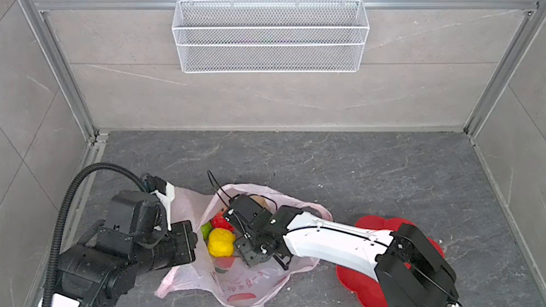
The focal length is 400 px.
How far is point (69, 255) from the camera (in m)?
0.481
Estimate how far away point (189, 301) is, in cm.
89.9
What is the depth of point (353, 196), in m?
1.081
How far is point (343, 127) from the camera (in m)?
1.275
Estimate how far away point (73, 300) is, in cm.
45.1
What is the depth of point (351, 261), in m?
0.592
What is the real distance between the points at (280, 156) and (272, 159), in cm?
2.4
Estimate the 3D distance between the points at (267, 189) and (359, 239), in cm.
29.7
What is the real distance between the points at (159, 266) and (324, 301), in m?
0.444
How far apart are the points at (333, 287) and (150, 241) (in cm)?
49.6
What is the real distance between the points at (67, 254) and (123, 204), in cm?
8.7
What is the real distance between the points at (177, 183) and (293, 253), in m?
0.529
